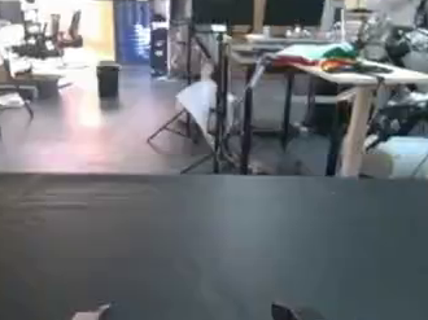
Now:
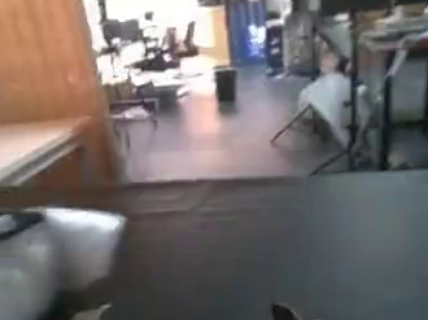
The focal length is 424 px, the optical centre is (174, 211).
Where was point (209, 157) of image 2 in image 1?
[87, 151]
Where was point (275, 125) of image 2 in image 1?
[153, 124]
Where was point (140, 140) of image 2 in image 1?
[13, 129]
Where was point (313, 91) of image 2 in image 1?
[187, 95]
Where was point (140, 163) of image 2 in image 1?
[12, 153]
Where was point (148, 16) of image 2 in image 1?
out of view
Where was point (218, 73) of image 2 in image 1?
[101, 67]
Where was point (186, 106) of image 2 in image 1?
[66, 98]
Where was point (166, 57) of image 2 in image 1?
[49, 45]
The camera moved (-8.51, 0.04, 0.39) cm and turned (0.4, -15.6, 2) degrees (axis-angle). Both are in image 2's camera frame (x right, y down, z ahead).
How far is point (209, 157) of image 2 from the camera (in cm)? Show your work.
Match in image 1: (87, 151)
Lens distortion: small
Without the rotation = (87, 151) rotated by (-0.4, 15.6, -2) degrees = (202, 156)
Shift in x = 202 - 209 = -7 px, too small to triangulate
Estimated depth ~ 339.1 cm
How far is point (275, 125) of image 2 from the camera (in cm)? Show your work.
Match in image 1: (153, 124)
Lens distortion: small
Without the rotation = (153, 124) rotated by (-0.4, 15.6, -2) degrees = (267, 124)
Shift in x = 267 - 275 = -8 px, too small to triangulate
Estimated depth ~ 394.3 cm
